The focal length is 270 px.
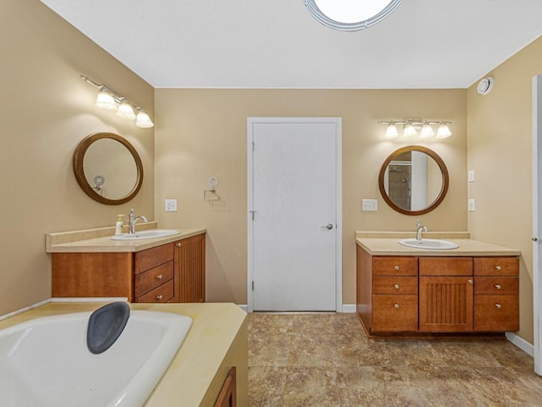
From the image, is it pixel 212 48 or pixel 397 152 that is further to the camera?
pixel 397 152

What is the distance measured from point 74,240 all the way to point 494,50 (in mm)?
3386

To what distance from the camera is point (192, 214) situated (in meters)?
2.87

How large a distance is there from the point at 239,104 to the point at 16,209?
1.99 metres

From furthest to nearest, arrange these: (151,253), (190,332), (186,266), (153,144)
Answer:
(153,144), (186,266), (151,253), (190,332)

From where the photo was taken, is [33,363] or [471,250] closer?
[33,363]

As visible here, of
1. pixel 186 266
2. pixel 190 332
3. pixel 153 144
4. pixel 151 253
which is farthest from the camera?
pixel 153 144

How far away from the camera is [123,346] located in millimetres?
1100

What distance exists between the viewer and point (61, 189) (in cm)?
182

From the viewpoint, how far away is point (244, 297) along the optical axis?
284 cm

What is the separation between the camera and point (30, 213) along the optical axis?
5.30 feet

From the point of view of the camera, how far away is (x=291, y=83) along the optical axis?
106 inches

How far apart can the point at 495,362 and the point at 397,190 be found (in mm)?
1571

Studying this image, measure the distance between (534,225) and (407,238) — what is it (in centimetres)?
109

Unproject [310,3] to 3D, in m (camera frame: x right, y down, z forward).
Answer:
(0.21, -1.05, 1.41)

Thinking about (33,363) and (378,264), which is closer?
(33,363)

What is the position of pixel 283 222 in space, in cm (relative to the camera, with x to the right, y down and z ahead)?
(13, 20, 281)

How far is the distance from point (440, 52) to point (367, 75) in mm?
592

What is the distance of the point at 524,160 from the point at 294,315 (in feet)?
7.70

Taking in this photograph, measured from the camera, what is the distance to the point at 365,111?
109 inches

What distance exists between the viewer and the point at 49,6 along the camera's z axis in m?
1.72

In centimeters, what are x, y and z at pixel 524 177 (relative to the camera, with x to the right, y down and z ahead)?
(192, -20, 198)

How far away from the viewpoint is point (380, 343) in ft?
7.12
